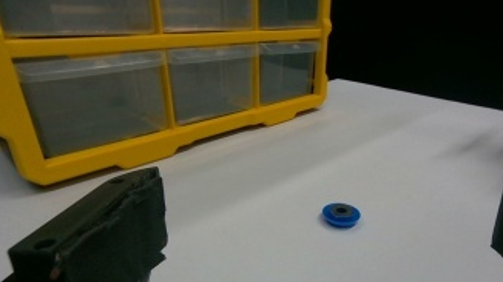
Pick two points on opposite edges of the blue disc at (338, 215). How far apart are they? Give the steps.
True size ≈ 2.7 cm
Endpoints: (324, 215), (360, 215)
Size in pixels = 360 - 324 = 36 px
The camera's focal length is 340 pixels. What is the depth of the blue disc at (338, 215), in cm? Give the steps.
Depth = focal length * true size / size in pixels = 340 * 2.7 / 36 = 25.5 cm
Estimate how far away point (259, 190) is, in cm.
29.5
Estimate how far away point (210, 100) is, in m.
0.39
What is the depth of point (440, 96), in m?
0.67
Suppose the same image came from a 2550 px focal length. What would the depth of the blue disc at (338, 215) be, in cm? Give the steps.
Depth = focal length * true size / size in pixels = 2550 * 2.7 / 36 = 191.2 cm
